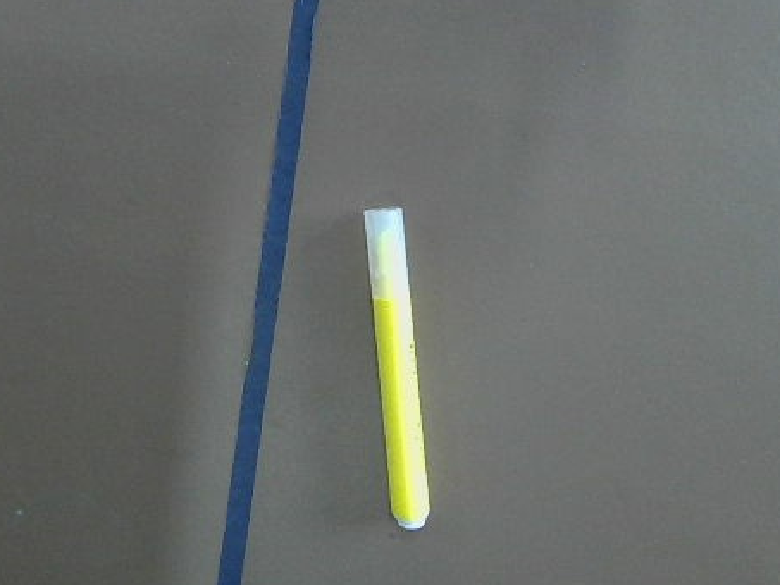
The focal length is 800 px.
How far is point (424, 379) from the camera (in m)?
0.334
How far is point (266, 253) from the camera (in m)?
0.332
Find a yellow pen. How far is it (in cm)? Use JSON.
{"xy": [396, 350], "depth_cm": 32.8}
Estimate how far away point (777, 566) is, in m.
0.337
